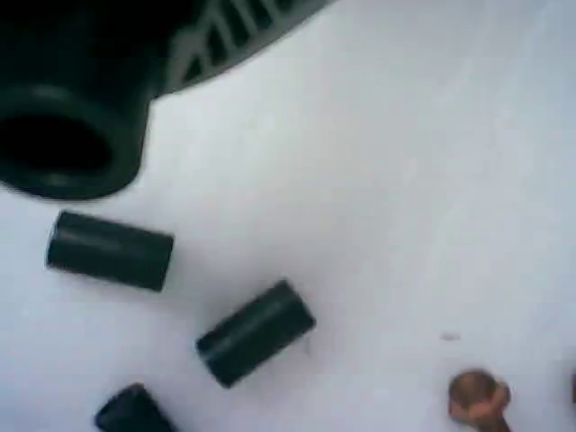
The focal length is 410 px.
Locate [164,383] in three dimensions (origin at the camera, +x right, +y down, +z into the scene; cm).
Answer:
(-7.7, 11.3, 26.6)

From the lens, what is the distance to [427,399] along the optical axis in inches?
10.63

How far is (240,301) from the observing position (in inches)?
10.98

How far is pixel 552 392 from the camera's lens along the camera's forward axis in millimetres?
274

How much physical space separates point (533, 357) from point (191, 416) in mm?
231

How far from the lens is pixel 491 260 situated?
0.291 metres

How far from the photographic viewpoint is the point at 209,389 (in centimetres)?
26.6

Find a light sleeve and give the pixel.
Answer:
(63, 145)

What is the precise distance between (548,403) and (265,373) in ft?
0.624

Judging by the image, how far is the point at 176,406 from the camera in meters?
0.264

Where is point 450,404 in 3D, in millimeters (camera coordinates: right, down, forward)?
(110, 128, 269)

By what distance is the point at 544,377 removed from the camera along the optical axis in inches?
10.84

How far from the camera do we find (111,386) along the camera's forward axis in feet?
0.868
